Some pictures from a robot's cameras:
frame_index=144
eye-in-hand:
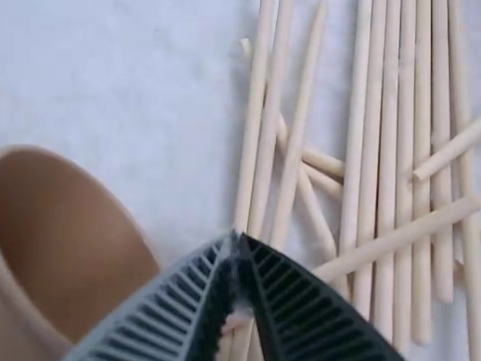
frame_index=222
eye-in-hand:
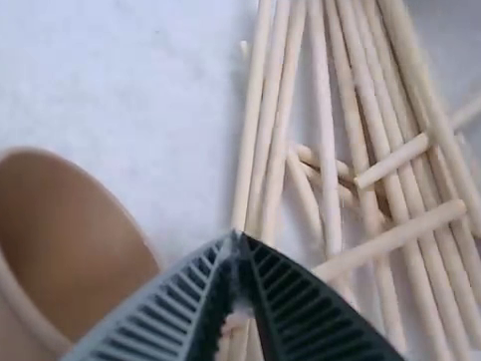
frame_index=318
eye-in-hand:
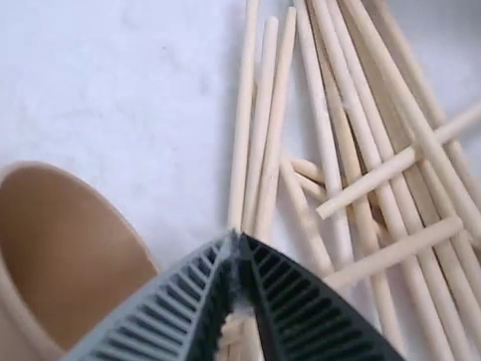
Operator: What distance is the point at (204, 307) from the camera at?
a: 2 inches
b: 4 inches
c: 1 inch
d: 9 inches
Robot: b
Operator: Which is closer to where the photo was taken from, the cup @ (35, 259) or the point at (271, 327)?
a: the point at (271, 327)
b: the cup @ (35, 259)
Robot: a
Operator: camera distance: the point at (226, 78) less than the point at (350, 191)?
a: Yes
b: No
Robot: b
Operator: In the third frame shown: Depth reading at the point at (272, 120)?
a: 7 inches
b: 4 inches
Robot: a
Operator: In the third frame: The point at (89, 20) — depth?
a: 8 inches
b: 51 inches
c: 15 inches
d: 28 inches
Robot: a
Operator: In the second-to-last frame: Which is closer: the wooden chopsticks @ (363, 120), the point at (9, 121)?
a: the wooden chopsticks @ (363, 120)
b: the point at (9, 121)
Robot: a
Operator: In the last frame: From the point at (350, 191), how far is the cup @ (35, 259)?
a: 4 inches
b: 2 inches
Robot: a
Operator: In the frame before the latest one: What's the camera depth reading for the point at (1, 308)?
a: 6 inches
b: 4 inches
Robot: b
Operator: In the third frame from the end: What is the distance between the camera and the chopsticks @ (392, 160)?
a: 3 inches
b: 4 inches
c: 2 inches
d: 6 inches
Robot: d
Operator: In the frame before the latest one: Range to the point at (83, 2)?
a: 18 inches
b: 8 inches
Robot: b
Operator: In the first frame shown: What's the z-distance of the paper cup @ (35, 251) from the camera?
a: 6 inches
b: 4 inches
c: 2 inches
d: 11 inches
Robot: a
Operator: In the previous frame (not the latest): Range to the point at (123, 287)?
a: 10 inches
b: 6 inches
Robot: b
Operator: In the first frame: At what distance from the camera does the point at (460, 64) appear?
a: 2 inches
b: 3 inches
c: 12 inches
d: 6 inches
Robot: d
